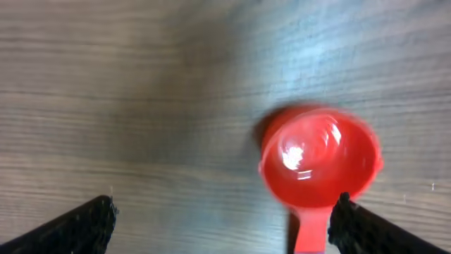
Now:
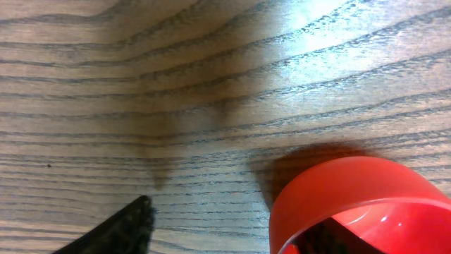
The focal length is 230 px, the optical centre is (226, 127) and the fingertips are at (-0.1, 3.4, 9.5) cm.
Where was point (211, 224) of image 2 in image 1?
[220, 160]
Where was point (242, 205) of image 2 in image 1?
[242, 144]
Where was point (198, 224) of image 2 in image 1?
[211, 161]
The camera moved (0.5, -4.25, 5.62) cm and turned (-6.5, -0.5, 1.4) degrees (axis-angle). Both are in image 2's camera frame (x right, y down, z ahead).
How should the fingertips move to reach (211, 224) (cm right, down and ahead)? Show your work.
Same point in image 1: (220, 160)
Lens distortion: small
Corrected for the turn = (220, 160) rotated by (6.5, 0.5, -1.4) degrees = (223, 134)
Shift in y = 134 − 224 = -90 px
Pixels from centre = 134 − 127 = 7 px
Depth = (focal length × move down − pixels from centre × move ahead) / shift = (230 × (-4.25) − 7 × 5.62) / (-90) = (-977.5 − 39.34) / (-90) = -1016.84 / (-90) = 11.3 cm
Right of the camera = (x − centre x) × depth / focal length = (211 − 226) × 11.3 / 230 = -0.7 cm
Down from the camera = (y − centre y) × depth / focal length = (224 − 127) × 11.3 / 230 = 4.8 cm
Offset = (right, down, depth) − fingertips = (-0.7, 4.8, 11.3) − (-0.1, 3.4, 9.5) = (-0.6, 1.4, 1.8) cm
Between the fingers? no
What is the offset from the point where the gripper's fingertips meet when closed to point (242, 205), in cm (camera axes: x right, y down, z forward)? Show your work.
Same point in image 1: (242, 144)
Lens distortion: small
Corrected for the turn = (242, 144) rotated by (6.5, 0.5, -1.4) degrees = (244, 117)
Shift in y = 117 − 205 = -88 px
Pixels from centre = 117 − 127 = -10 px
Depth = (focal length × move down − pixels from centre × move ahead) / shift = (230 × (-4.25) − (-10) × 5.62) / (-88) = (-977.5 − (-56.2)) / (-88) = -921.3 / (-88) = 10.5 cm
Right of the camera = (x − centre x) × depth / focal length = (242 − 226) × 10.5 / 230 = 0.7 cm
Down from the camera = (y − centre y) × depth / focal length = (205 − 127) × 10.5 / 230 = 3.6 cm
Offset = (right, down, depth) − fingertips = (0.7, 3.6, 10.5) − (-0.1, 3.4, 9.5) = (0.8, 0.2, 1.0) cm
Between the fingers? maybe
